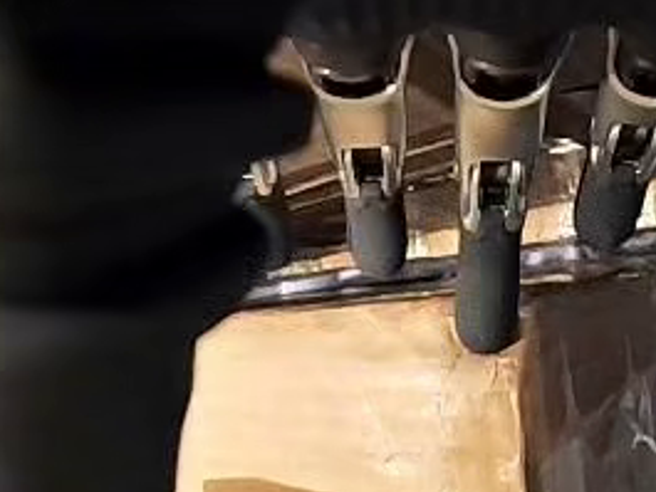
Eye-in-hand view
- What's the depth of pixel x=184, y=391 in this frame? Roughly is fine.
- Somewhere near 6 cm.
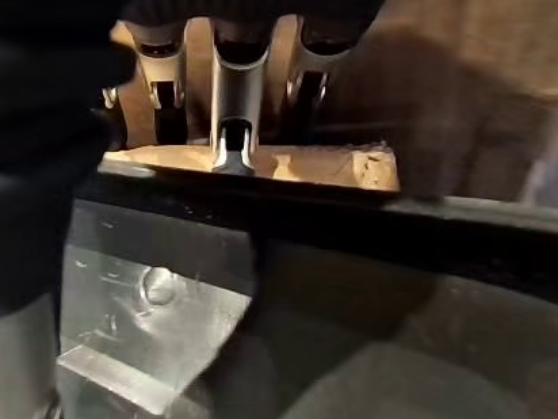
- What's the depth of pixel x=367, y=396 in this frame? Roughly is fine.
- Somewhere near 10 cm.
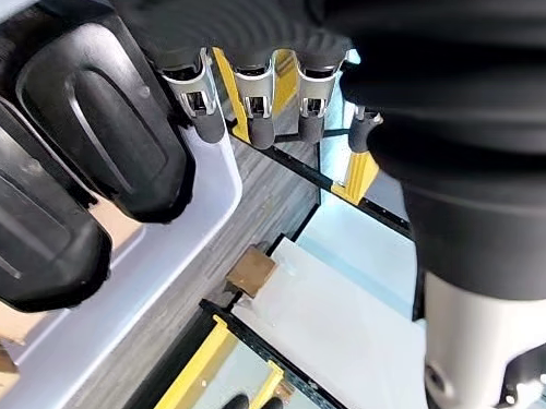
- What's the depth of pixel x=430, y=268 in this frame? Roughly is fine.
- Somewhere near 7 cm.
